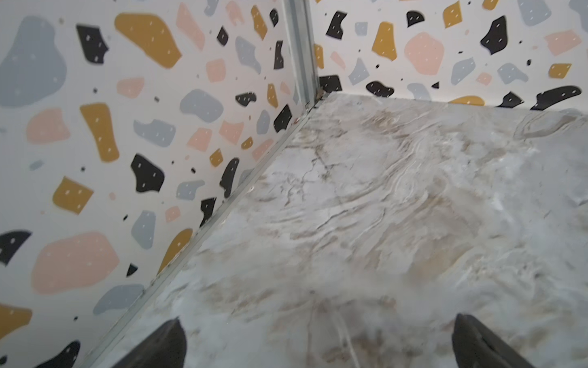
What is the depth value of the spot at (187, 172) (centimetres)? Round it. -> 35 cm, roughly.
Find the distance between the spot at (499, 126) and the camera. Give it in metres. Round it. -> I'd say 0.32 m.
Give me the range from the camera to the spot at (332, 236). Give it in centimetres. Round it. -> 26 cm or so.
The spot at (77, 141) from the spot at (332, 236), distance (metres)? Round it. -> Just about 0.24 m.
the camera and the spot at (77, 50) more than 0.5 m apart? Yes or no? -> No.
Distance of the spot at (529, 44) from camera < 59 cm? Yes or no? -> Yes.
